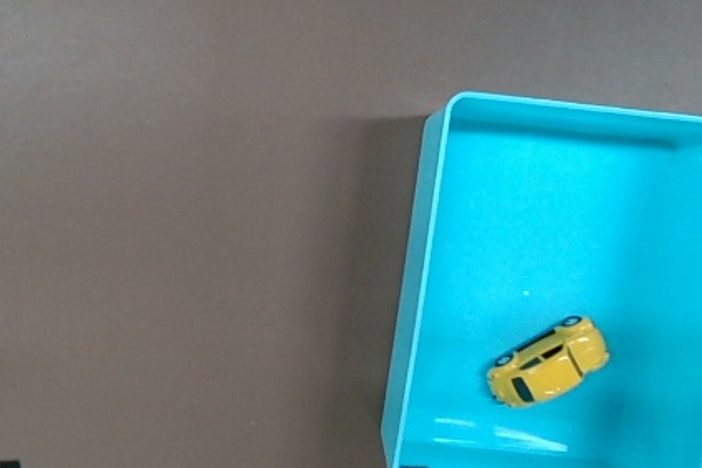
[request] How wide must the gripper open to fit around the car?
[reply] 5.2 cm
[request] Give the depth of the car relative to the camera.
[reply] 54.5 cm
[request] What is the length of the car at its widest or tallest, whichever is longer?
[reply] 10.4 cm
